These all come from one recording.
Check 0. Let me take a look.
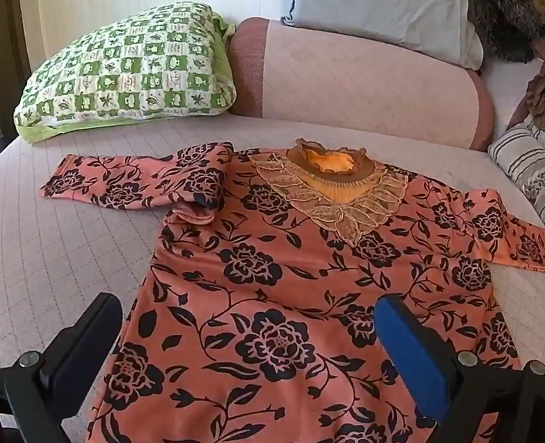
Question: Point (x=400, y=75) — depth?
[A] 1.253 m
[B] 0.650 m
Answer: B

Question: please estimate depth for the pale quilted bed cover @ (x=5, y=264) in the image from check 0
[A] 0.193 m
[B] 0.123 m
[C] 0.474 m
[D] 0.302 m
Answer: D

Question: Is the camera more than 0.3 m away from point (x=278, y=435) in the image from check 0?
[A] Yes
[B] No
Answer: B

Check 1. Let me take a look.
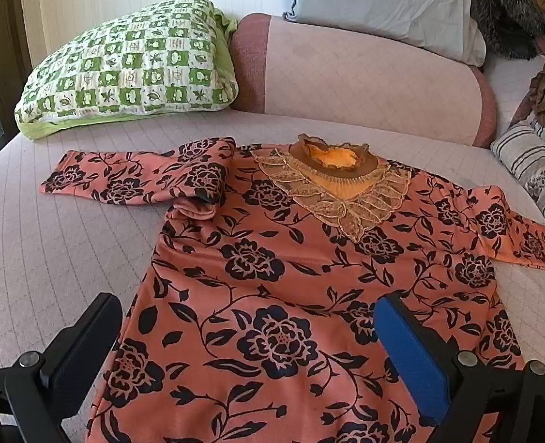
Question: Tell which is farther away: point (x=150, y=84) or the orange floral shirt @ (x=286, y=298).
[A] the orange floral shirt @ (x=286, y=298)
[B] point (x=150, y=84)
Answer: B

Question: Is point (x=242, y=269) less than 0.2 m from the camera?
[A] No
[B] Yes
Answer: A

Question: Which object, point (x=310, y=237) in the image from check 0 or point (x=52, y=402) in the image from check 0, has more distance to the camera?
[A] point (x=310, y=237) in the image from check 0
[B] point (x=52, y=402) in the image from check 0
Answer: A

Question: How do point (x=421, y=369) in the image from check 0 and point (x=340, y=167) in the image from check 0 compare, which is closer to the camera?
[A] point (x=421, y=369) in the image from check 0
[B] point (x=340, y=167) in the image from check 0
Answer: A

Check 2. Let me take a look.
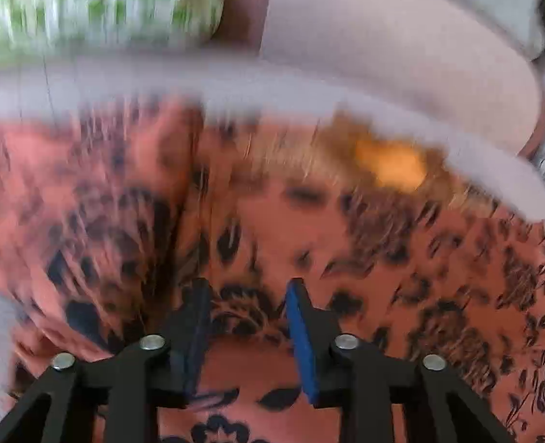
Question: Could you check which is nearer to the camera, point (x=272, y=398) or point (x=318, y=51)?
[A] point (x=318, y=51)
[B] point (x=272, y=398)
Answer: B

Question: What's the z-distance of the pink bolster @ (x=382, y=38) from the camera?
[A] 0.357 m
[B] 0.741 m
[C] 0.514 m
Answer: A

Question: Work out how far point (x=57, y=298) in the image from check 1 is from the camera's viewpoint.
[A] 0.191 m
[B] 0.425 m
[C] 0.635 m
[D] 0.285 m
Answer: D

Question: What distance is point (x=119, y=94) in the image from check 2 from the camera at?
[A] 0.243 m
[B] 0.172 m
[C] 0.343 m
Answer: A

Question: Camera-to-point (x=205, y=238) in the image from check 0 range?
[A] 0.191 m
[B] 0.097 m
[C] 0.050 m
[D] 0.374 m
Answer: D

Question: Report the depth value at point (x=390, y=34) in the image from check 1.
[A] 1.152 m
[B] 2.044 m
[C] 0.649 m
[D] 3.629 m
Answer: C

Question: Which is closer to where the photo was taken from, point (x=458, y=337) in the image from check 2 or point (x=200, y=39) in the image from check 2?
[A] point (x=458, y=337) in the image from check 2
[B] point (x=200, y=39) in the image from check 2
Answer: A

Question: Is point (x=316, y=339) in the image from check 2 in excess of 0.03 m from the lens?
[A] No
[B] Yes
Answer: B

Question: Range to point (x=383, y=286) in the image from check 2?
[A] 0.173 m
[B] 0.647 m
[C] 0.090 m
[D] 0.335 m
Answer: A

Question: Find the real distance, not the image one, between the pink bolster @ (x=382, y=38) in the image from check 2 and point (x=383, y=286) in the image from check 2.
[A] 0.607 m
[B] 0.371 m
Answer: B

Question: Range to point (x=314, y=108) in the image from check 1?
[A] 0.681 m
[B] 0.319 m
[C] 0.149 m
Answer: A

